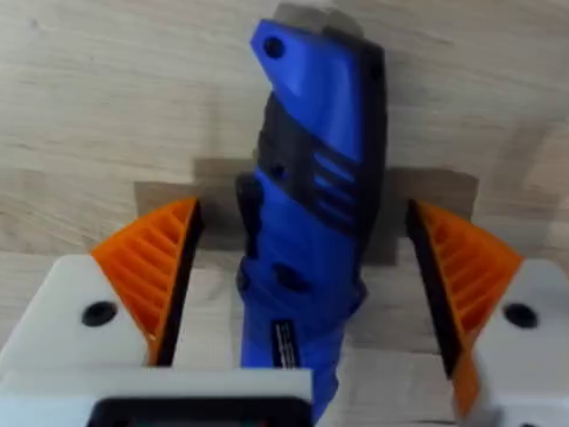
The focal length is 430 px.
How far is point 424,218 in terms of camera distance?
0.591 ft

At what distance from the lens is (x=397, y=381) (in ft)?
0.824

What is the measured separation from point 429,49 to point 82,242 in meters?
0.182

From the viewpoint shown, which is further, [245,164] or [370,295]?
[370,295]

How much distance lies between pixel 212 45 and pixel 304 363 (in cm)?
14.5

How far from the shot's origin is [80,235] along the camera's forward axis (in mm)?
215

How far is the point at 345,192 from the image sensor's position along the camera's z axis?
0.171m

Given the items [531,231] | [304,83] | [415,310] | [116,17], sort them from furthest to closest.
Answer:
[415,310], [531,231], [116,17], [304,83]

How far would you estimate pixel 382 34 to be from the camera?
16.6cm

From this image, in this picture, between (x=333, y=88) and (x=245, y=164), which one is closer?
(x=333, y=88)

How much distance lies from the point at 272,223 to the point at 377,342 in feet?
0.334

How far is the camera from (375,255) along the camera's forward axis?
21.3 cm

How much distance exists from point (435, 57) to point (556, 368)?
4.68 inches

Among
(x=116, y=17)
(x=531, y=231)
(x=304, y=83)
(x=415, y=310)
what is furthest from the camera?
(x=415, y=310)

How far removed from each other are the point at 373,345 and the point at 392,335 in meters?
0.013

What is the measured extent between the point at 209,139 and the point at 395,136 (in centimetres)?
8.1

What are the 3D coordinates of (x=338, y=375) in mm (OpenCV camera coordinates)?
(31, 94, 251)

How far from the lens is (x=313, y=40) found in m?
0.144

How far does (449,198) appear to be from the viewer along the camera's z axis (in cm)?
19.7

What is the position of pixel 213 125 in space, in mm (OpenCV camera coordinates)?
(-30, -38, 187)

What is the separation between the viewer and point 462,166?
189mm

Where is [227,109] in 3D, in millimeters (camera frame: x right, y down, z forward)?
(-24, -44, 183)
